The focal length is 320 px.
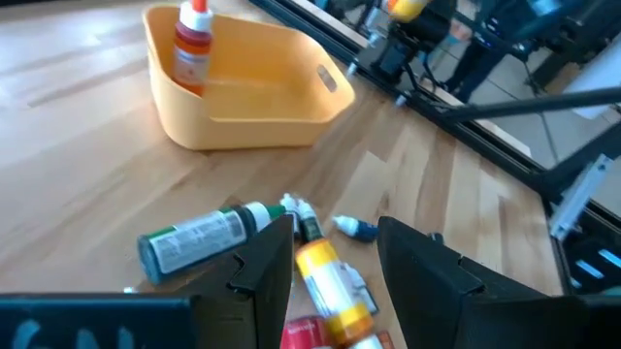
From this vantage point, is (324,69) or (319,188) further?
(324,69)

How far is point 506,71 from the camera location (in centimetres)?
292.6

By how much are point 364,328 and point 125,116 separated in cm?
29.5

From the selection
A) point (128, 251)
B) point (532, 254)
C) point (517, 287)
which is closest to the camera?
point (517, 287)

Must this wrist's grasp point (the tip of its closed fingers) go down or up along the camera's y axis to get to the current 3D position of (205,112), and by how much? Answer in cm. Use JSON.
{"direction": "up", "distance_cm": 7.5}

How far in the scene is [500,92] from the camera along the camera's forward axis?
2.853m

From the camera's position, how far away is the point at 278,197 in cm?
32.5

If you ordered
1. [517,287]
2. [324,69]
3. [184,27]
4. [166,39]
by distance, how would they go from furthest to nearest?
[324,69] → [166,39] → [184,27] → [517,287]

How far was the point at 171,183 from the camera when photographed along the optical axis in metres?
0.284

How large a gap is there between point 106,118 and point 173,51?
0.096 metres

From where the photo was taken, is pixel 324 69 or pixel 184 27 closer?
pixel 184 27

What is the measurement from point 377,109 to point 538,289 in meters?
0.347

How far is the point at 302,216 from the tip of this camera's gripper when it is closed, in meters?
0.194

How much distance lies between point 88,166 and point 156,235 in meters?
0.106

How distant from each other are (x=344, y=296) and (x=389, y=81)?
1.497 ft

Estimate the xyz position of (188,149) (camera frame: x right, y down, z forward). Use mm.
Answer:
(-125, -28, 317)

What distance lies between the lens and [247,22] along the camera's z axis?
0.364 metres

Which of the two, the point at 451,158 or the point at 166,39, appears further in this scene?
the point at 451,158

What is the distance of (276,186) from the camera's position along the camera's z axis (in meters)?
0.332

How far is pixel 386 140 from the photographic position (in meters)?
0.486

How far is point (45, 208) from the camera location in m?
0.227

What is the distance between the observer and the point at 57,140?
0.874 feet

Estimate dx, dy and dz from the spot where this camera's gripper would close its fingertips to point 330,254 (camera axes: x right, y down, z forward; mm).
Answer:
(5, 46, 153)

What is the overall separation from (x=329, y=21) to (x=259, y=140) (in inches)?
18.62

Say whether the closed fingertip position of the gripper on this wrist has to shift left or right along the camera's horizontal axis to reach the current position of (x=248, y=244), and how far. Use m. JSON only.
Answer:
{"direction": "left", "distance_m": 0.026}

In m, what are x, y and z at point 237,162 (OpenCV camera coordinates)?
(-0.080, -0.016, 0.333)

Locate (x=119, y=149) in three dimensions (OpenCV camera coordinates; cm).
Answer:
(-17.6, -2.5, 28.5)
